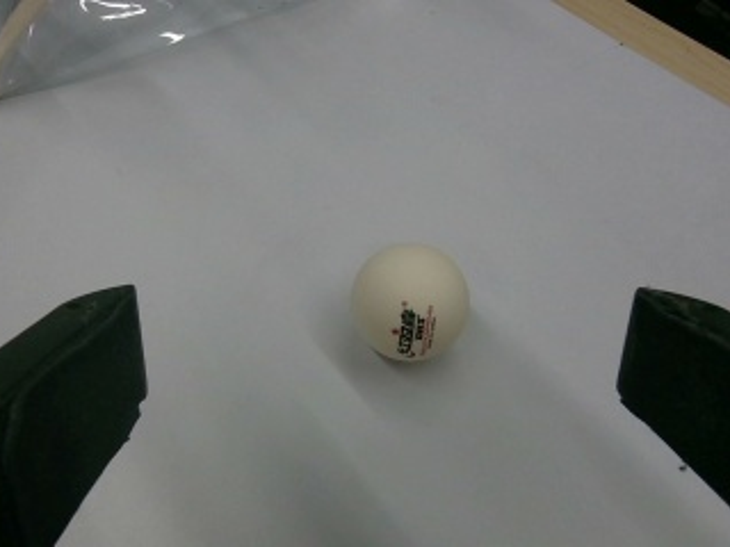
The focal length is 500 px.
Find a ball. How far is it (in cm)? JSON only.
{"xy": [411, 304], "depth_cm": 15.0}
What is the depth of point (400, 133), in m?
0.24
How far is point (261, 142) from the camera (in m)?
0.23
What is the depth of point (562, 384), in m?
0.18
